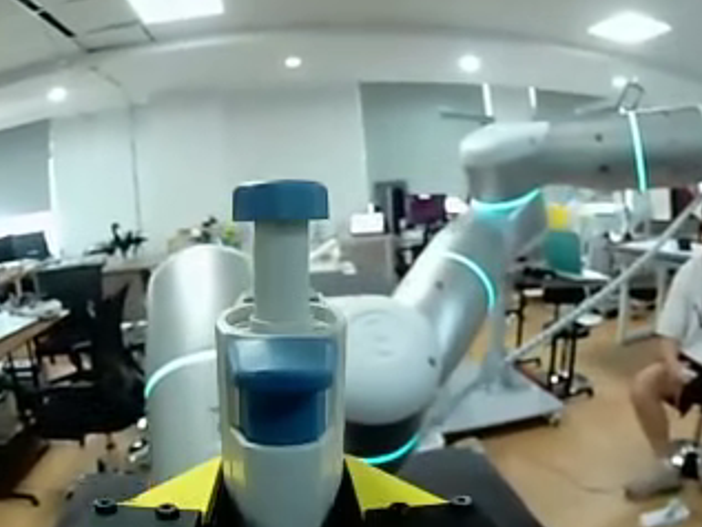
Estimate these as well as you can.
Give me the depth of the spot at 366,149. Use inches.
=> Somewhere near 212.7 inches.
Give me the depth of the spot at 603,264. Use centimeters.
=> Maybe 381.9 centimeters.
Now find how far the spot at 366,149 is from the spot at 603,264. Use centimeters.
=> 293.3 centimeters
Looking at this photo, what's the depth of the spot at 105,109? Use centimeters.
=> The spot at 105,109 sits about 467.0 centimeters away.
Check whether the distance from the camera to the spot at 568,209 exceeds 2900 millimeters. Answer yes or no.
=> yes
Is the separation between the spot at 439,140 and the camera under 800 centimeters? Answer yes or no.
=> yes
